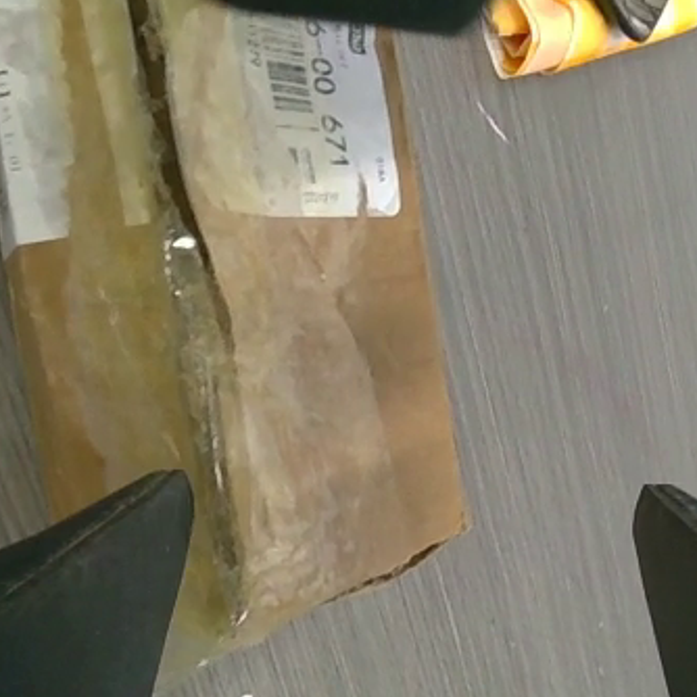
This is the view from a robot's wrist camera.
<question>Along the gripper's pointing direction, would the box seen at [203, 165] lie beyond a 10cm advance? Answer in JSON.</question>
<answer>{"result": false}</answer>
<question>The gripper needs to line up with the box; what side-to-side move does that take, in cm? A rough figure will do. Answer in JSON. Count right as positive.</question>
<answer>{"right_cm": -4}</answer>
